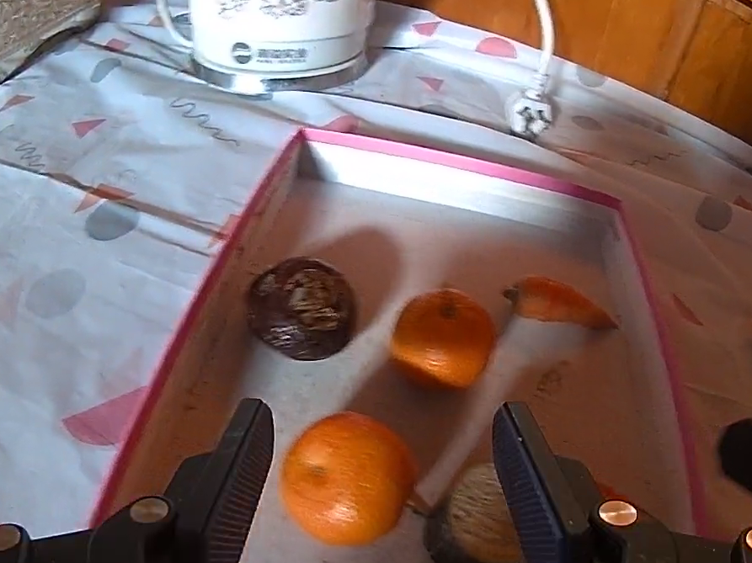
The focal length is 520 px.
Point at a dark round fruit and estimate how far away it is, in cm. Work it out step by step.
Position in the image: (301, 308)
Endpoints: (247, 309), (356, 309)
Span in pixels = 356 - 247 = 109 px
Physical span ≈ 4.2 cm
Depth = focal length · physical span / span in pixels = 520 · 4.2 / 109 = 20.0 cm
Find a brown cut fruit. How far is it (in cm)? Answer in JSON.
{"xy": [474, 521], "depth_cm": 13.6}
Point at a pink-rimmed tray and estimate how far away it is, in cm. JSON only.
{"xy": [268, 209], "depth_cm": 24.8}
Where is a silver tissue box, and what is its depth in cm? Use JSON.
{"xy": [11, 12], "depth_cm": 33.8}
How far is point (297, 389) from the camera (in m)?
0.19
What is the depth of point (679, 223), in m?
0.32
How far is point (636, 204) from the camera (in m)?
0.31
